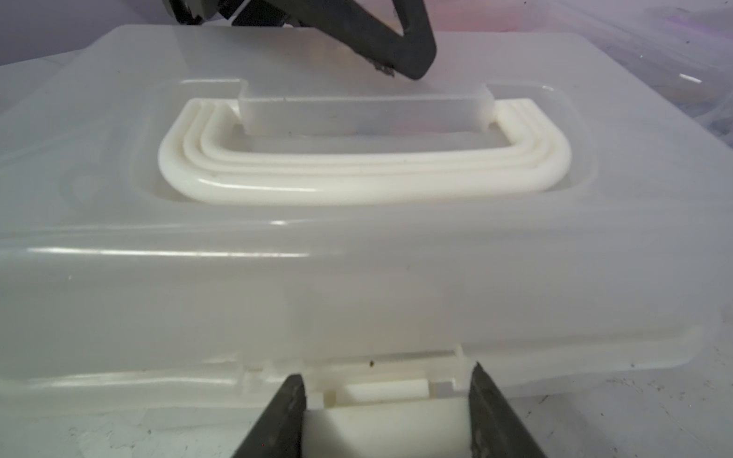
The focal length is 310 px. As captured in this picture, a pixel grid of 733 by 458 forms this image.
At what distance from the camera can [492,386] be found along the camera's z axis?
8.6 cm

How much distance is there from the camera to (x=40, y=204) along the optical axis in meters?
0.086

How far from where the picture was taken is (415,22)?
0.343ft

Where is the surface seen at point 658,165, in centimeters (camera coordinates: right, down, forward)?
(9.7, -2.0, 9.8)

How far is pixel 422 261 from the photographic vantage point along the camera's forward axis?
87 millimetres

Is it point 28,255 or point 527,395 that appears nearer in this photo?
point 28,255

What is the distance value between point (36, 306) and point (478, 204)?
4.75 inches

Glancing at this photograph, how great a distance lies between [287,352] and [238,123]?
0.254 feet

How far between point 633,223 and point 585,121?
45mm

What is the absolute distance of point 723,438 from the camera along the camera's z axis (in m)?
0.162

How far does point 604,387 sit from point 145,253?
0.750ft

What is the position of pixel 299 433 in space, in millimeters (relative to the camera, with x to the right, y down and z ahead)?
(-18, 50, 87)

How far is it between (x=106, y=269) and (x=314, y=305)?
5.2cm

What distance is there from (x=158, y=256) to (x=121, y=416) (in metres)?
0.141

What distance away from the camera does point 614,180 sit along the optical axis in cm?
9.4

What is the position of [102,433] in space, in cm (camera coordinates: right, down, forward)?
(-12.9, 9.3, 16.6)

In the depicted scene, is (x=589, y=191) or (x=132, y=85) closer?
(x=589, y=191)

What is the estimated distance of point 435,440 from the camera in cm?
8.5

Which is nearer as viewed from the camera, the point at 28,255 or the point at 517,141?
the point at 28,255

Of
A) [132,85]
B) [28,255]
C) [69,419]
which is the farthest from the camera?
[69,419]

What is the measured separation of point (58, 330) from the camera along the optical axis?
0.093 metres

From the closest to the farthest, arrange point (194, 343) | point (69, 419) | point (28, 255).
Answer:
1. point (28, 255)
2. point (194, 343)
3. point (69, 419)

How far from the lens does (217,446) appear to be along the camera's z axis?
0.533 ft
